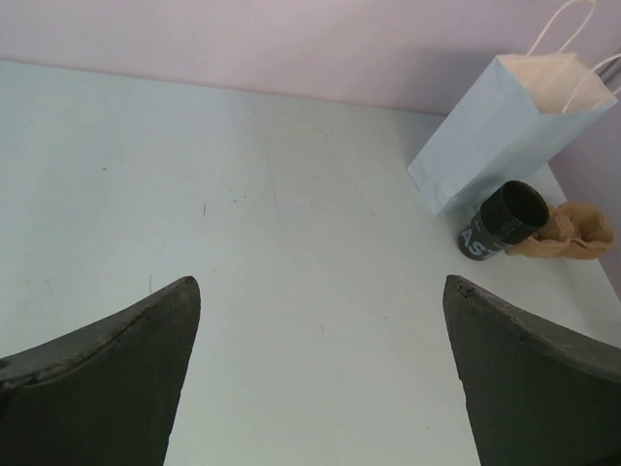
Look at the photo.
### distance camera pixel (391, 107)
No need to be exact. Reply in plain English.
Close to 889 mm.

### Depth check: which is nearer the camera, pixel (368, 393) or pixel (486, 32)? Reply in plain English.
Looks like pixel (368, 393).

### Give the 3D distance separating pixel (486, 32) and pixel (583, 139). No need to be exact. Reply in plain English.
Looks like 389 mm.

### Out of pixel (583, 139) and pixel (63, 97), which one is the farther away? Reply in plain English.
Pixel (583, 139) is deeper.

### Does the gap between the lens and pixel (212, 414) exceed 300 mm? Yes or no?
yes

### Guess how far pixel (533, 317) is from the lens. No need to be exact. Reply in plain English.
Looks like 100 mm.

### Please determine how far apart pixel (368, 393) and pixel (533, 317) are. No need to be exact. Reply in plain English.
Estimated: 504 mm.

